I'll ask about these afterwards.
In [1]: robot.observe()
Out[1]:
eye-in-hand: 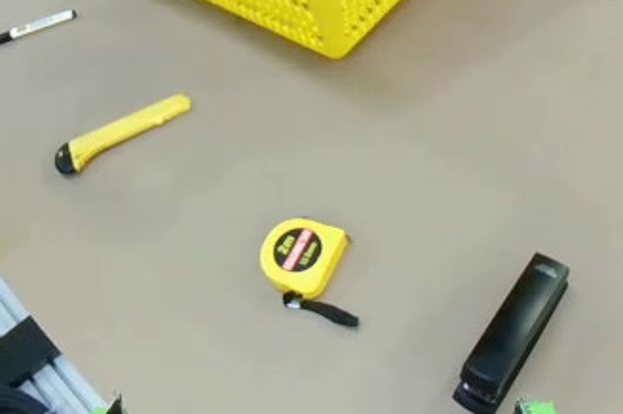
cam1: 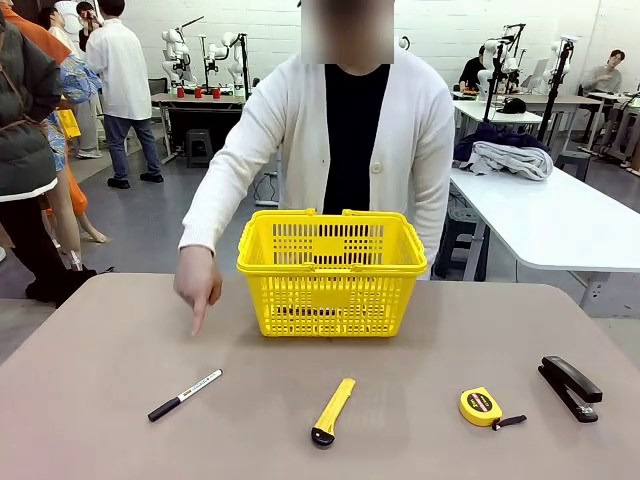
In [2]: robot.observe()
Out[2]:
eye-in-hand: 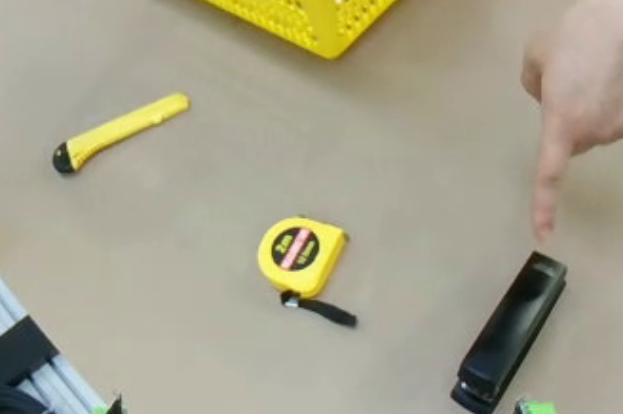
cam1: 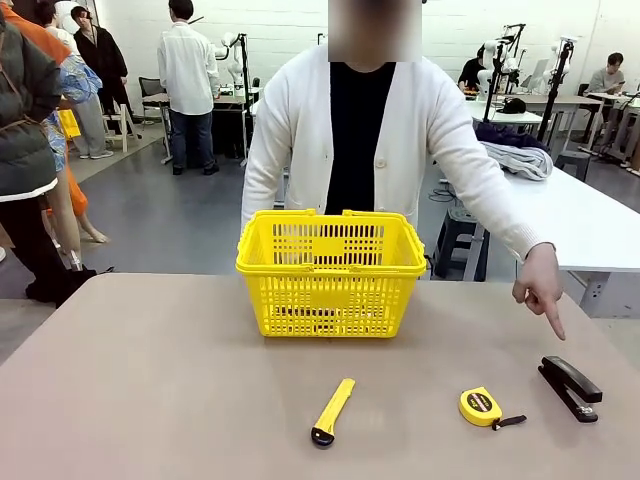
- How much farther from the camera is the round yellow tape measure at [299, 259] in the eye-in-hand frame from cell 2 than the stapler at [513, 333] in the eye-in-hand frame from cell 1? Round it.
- 8 centimeters
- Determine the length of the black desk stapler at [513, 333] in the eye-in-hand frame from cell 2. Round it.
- approx. 12 centimeters
